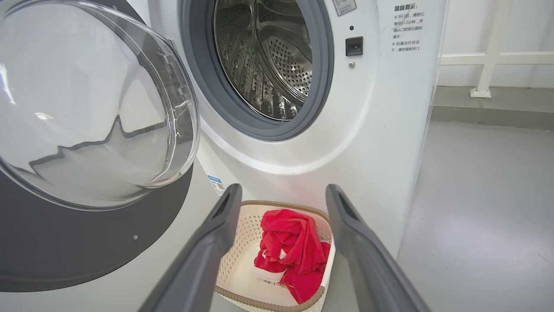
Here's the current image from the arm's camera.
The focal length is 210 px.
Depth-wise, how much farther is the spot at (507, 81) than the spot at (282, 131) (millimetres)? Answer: Approx. 479 mm.
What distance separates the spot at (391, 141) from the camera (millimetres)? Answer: Approx. 310 mm.
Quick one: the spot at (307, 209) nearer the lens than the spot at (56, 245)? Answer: No.
